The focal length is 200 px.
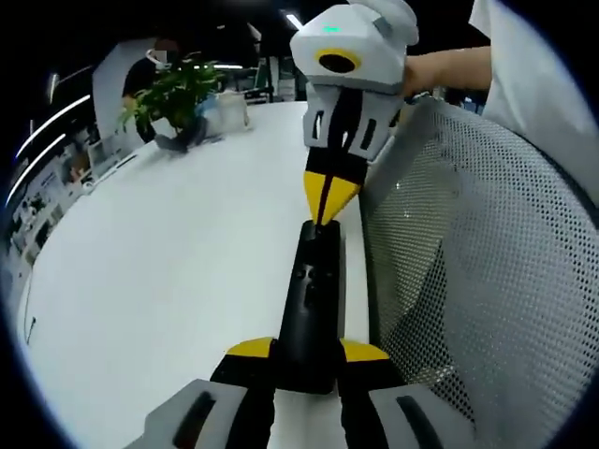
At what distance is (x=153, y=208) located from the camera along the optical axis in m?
0.251

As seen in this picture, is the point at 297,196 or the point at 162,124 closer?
the point at 297,196

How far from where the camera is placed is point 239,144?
43.5cm

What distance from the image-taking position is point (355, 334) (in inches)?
5.11

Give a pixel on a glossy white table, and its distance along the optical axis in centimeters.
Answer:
[168, 271], 16.6 centimeters

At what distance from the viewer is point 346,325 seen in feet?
0.442

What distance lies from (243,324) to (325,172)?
5.43 inches

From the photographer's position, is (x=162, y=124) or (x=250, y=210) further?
(x=162, y=124)

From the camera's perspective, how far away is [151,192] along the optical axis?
29.3cm

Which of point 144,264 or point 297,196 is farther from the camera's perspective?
point 297,196

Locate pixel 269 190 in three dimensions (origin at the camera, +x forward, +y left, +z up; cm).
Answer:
(26.6, 5.8, 7.2)

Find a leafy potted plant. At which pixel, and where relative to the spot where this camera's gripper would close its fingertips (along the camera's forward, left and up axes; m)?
[178, 98], offset (0.248, 0.392, 0.478)

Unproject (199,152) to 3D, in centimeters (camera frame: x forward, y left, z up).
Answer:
(43.2, 29.7, 24.1)

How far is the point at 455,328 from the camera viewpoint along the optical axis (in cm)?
10.7

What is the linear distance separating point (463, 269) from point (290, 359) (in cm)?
13.6

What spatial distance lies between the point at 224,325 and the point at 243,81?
253.30 inches

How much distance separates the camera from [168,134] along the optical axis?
1.455ft

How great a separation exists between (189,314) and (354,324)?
0.134m

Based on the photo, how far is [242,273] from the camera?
0.168 m
